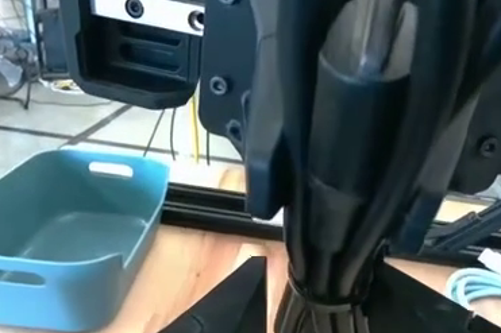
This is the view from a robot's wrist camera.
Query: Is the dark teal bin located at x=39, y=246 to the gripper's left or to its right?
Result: left
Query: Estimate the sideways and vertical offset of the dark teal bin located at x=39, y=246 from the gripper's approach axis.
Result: left: 9.9 inches; down: 5.5 inches
